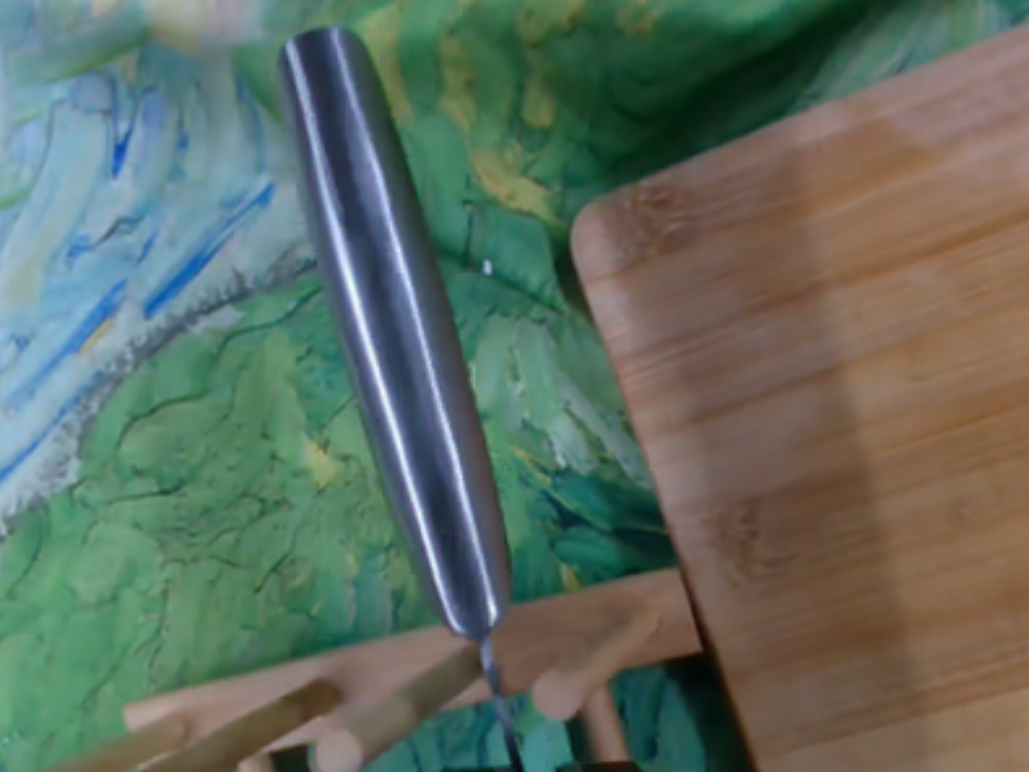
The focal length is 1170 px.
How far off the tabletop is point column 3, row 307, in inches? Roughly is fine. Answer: Around 0 inches.
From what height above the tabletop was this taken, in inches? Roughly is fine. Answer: Around 12 inches.
